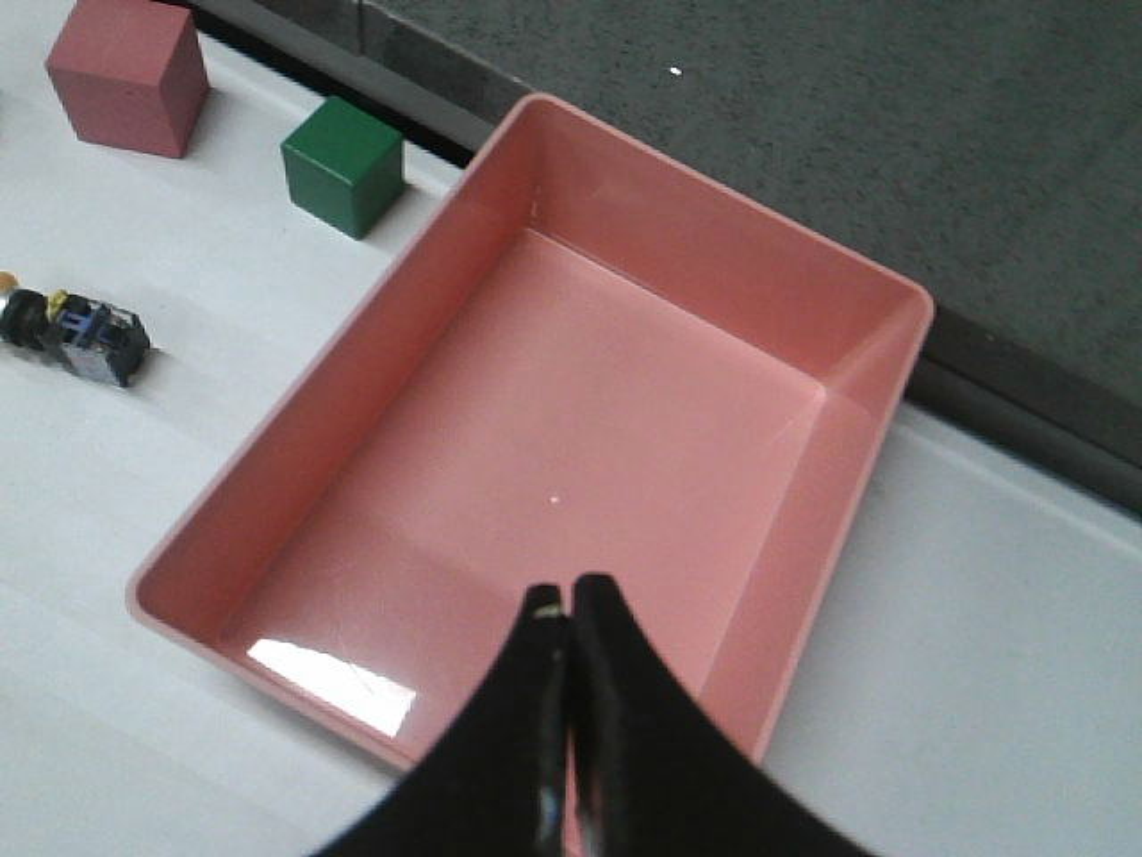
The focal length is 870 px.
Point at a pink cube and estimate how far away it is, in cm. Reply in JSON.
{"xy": [125, 61], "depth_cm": 47.2}
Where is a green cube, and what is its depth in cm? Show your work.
Pixel: (343, 156)
Endpoints: (291, 135), (396, 196)
Size in pixels = √((396 − 291)² + (196 − 135)²) = 121 px
True size ≈ 6.7 cm
Depth = focal length × true size ÷ size in pixels = 870 × 6.7 ÷ 121 = 48.2 cm
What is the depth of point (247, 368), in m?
0.470
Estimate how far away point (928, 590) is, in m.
0.483
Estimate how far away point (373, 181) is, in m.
0.493
